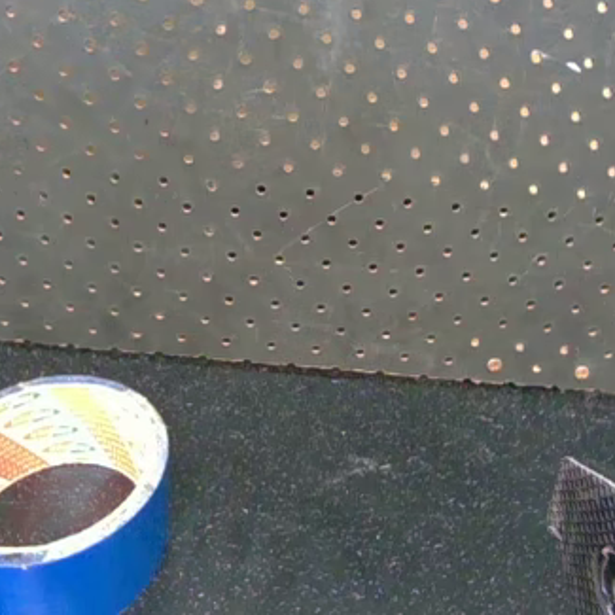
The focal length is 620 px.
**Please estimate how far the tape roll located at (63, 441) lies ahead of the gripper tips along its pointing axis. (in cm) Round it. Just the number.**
14

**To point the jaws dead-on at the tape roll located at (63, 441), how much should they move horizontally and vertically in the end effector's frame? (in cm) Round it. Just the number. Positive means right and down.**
[-10, 12]

